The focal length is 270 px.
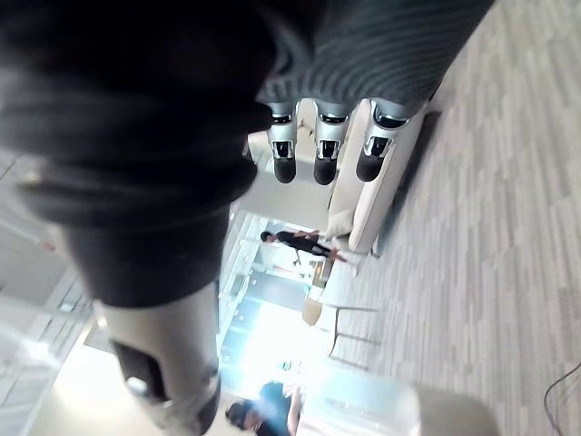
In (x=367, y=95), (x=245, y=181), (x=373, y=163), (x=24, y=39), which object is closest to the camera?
(x=24, y=39)

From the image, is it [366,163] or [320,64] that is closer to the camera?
[320,64]

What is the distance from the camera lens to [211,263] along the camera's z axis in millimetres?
66

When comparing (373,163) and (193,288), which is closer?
(193,288)

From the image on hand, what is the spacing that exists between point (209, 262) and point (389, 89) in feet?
0.239

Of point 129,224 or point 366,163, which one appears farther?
point 366,163

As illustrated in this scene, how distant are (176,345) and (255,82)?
0.211ft

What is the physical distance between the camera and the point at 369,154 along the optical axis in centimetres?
16.6

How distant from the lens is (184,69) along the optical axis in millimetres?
43

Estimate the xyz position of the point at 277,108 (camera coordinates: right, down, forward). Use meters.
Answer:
(-0.002, -0.055, 0.126)

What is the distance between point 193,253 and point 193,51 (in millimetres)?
39

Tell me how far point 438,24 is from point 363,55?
1.7 centimetres

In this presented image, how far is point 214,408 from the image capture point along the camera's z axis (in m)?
0.094

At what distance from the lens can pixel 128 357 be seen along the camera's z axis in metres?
0.069

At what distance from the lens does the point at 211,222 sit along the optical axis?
0.060 meters

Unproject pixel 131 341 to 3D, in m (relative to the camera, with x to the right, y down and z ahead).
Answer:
(-0.037, 0.028, 0.067)

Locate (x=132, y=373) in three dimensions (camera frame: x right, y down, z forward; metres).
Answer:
(-0.039, 0.038, 0.072)

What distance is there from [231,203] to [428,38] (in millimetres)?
60

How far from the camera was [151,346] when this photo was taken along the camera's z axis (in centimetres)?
6.8

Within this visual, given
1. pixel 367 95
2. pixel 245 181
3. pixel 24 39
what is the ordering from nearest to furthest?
1. pixel 24 39
2. pixel 245 181
3. pixel 367 95

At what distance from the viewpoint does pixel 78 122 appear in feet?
0.140

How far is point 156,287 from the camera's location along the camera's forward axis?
0.061m
